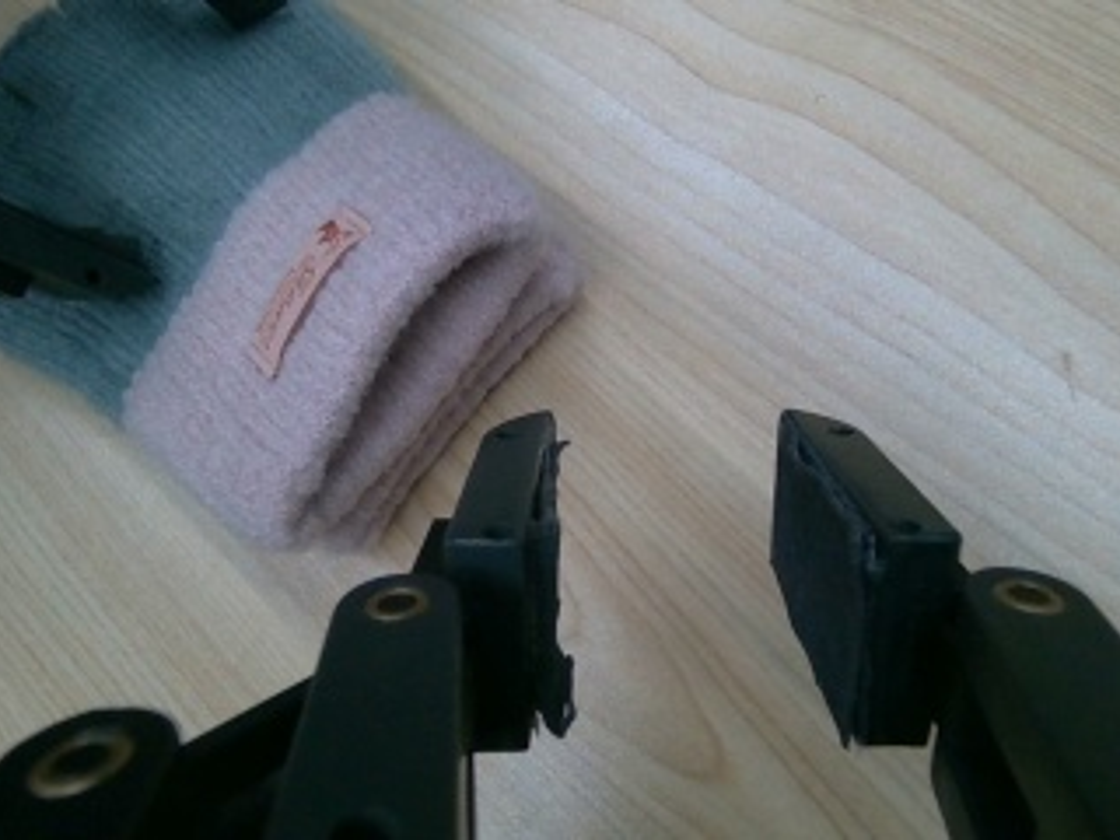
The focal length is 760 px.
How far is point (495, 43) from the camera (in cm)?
18.4
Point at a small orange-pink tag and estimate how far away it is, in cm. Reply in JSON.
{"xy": [341, 236], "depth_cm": 13.3}
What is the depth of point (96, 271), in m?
0.153
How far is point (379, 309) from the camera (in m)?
0.126
